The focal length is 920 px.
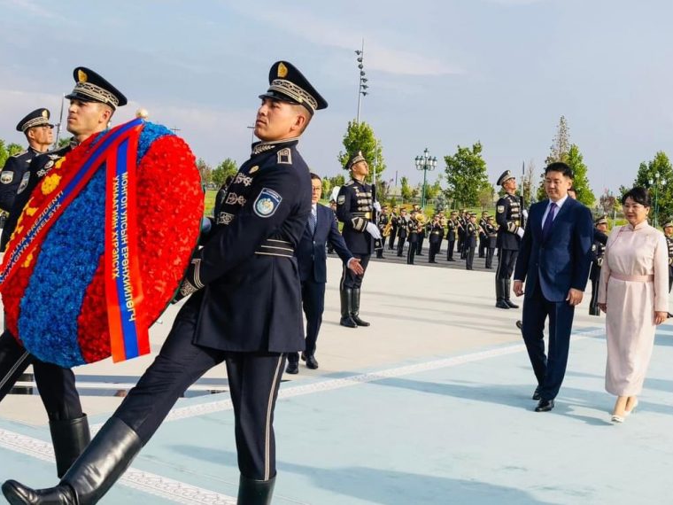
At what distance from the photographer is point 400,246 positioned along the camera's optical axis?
30.7m

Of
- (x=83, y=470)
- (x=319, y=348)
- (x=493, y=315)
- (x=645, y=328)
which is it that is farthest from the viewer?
(x=493, y=315)

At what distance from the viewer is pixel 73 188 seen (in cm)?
337

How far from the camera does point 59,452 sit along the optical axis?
3.83 m

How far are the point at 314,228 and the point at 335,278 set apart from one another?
9666 millimetres

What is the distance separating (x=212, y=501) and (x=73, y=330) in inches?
45.8

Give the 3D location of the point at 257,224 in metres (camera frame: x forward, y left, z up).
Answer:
(3.24, 0.28, 0.10)

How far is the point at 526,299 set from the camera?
667cm

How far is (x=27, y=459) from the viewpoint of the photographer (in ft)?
14.6

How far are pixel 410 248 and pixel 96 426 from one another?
71.2 feet

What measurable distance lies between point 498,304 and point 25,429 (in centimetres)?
945

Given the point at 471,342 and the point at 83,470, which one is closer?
the point at 83,470

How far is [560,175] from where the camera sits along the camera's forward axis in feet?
21.9

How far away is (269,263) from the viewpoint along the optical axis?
3368mm

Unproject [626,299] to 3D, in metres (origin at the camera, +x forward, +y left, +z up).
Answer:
(6.39, -2.03, -0.33)

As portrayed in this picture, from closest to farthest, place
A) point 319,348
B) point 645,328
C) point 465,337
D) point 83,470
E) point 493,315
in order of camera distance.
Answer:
point 83,470 < point 645,328 < point 319,348 < point 465,337 < point 493,315

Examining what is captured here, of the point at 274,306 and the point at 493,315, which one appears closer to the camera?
the point at 274,306

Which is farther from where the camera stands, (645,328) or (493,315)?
(493,315)

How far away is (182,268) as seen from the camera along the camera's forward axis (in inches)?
128

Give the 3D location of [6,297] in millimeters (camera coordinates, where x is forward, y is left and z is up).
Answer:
(3438, 1221, -166)

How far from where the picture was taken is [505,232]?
13591 mm

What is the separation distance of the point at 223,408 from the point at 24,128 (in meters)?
2.10

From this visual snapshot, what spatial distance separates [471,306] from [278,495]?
967 cm
